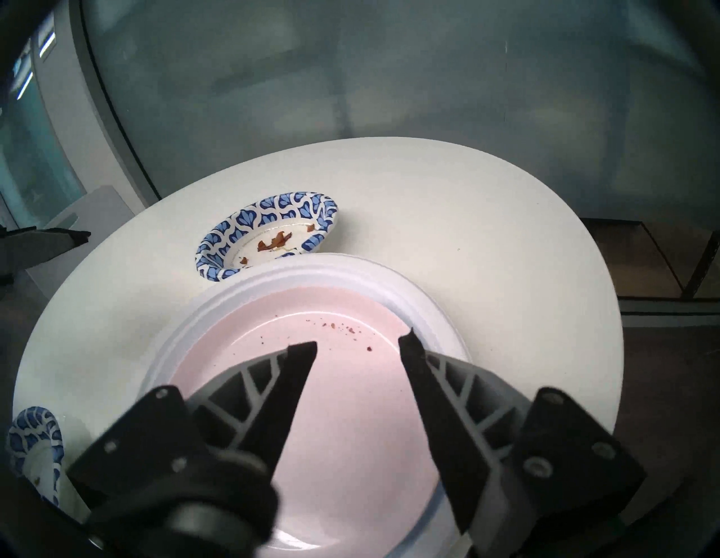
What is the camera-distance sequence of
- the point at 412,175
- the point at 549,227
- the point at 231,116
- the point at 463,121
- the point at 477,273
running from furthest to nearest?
1. the point at 231,116
2. the point at 463,121
3. the point at 412,175
4. the point at 549,227
5. the point at 477,273

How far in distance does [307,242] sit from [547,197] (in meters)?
0.317

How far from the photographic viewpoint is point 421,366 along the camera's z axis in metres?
0.100

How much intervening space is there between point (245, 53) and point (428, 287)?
2.751ft

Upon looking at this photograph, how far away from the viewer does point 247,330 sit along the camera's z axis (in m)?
0.249

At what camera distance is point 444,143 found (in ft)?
1.766

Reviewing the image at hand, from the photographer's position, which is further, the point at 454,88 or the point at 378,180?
the point at 454,88

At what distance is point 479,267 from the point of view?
27.0 centimetres

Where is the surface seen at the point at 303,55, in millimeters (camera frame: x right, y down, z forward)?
(-139, -567, 648)

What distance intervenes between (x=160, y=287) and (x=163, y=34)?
0.876 meters

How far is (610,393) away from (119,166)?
4.911 feet

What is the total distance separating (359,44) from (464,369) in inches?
30.63

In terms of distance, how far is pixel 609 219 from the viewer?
2.346 ft

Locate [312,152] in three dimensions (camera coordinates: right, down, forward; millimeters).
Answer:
(-108, -292, 653)

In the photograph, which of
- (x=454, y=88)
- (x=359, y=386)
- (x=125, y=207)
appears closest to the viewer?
(x=359, y=386)

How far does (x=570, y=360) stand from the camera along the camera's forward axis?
181 mm

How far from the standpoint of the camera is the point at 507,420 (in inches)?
2.61

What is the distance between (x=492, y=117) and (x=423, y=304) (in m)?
0.667

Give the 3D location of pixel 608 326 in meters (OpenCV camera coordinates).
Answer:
(0.205, 0.044, 0.191)

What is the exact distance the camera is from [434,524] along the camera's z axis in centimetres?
11.4

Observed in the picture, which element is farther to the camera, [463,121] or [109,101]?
[109,101]

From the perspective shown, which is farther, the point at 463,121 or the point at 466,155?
the point at 463,121

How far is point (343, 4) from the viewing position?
539 millimetres
